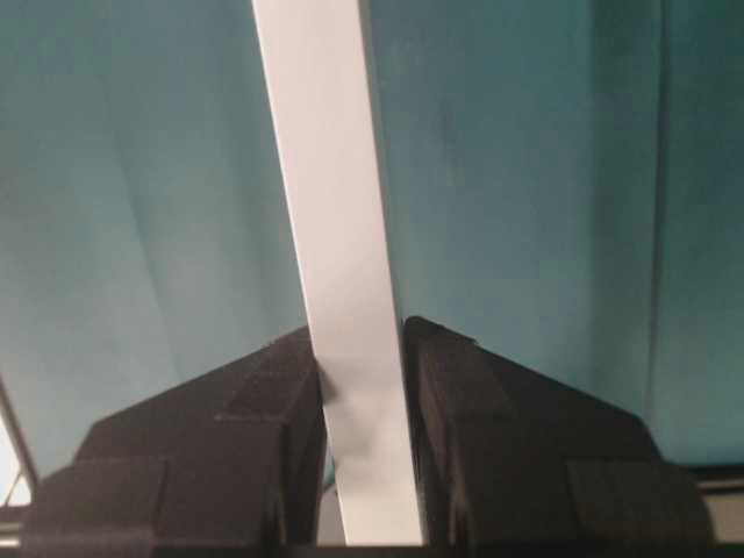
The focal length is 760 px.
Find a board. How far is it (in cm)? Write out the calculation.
Pixel: (327, 174)
Edges: (300, 276), (388, 266)
Size in the image = √((388 − 300)² + (276 − 266)²) = 89 px
Real size ≈ 1.4 cm
Depth = focal length × real size ÷ size in the image = 760 × 1.4 ÷ 89 = 12.0 cm
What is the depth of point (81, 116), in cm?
47.0
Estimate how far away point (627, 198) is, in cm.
46.2
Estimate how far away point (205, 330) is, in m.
0.53
